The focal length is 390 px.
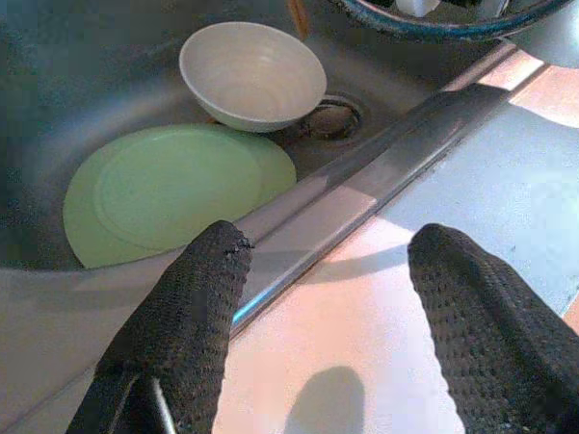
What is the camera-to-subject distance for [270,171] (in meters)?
0.387

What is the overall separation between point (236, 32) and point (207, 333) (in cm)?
44.4

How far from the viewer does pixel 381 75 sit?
49.3 centimetres

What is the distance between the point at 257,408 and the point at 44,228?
301 mm

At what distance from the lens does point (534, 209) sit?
0.534 feet

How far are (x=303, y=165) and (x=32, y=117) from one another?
0.273 m

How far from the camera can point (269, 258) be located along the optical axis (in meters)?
0.144

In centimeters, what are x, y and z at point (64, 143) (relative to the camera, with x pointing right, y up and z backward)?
(-23.0, 7.5, -39.5)

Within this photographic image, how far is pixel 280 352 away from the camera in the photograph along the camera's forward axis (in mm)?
127

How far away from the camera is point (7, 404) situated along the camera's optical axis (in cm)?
10.2

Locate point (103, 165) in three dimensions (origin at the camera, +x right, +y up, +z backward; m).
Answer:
(-0.185, 0.052, -0.386)

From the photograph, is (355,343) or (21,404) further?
(355,343)

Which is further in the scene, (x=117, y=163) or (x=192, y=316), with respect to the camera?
(x=117, y=163)

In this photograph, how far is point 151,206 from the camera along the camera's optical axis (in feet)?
1.166

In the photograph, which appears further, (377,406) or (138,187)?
(138,187)

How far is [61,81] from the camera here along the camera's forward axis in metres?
0.385

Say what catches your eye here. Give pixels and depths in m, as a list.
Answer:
- white bowl (250, 74): 0.432 m
- plate (169, 190): 0.367 m

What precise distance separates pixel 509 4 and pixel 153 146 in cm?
33.0
